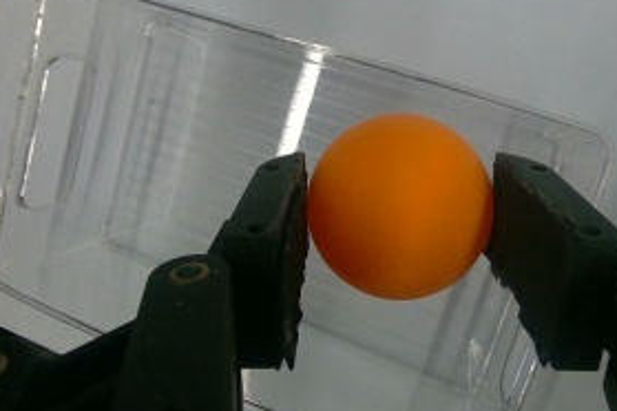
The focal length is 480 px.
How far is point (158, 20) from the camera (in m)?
0.303
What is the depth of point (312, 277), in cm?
29.1
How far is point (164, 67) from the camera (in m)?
0.303
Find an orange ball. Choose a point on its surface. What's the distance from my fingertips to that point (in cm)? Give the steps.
Where the fingertips would meet: at (399, 193), depth ≈ 11.4 cm
Orange ball: at (399, 199), depth ≈ 8.4 cm
Forward = object depth − fingertip depth = 8.4 − 11.4 = -3.0 cm
Right of the fingertips ≈ -0.2 cm
Down from the fingertips ≈ -0.1 cm
Straight-line distance = √(forward² + right² + down²) = √((-3.0)² + (-0.2)² + (-0.1)²) = 3.0 cm
